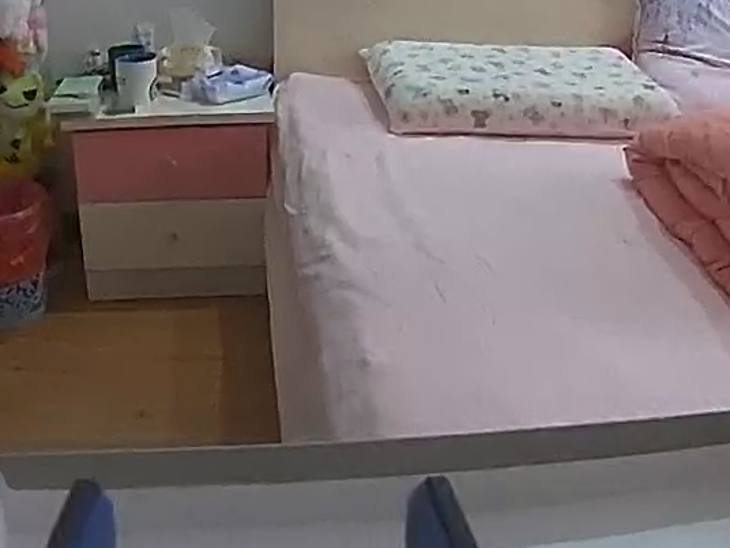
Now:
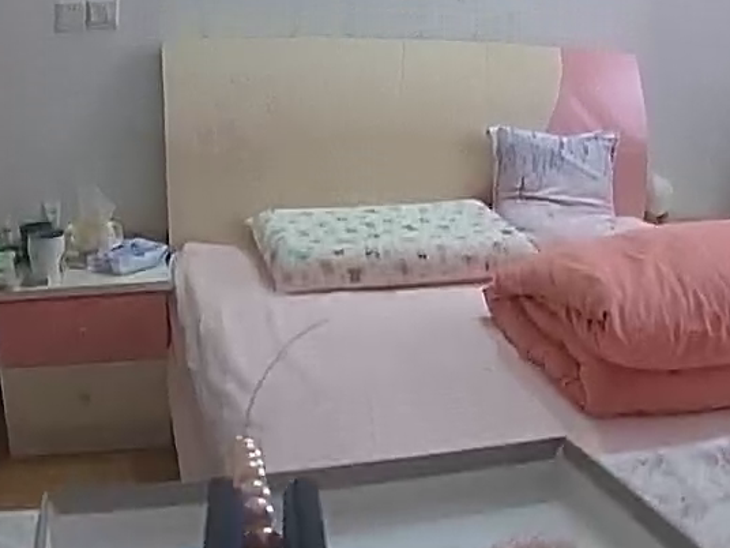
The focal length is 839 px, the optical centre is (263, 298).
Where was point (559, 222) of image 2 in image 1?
[703, 83]
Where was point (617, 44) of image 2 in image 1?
out of view
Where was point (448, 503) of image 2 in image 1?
[657, 501]
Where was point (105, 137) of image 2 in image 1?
out of view
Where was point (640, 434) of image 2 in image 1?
out of view
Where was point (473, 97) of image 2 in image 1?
out of view
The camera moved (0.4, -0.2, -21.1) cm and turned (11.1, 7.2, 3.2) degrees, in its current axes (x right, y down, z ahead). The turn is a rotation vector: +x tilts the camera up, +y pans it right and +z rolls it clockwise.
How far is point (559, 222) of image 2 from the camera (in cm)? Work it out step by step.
In image 1: (703, 83)
Lens distortion: too large to triangulate
Depth: about 215.9 cm
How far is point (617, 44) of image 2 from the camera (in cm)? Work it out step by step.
In image 1: out of view, so can't triangulate
Depth: about 243.6 cm
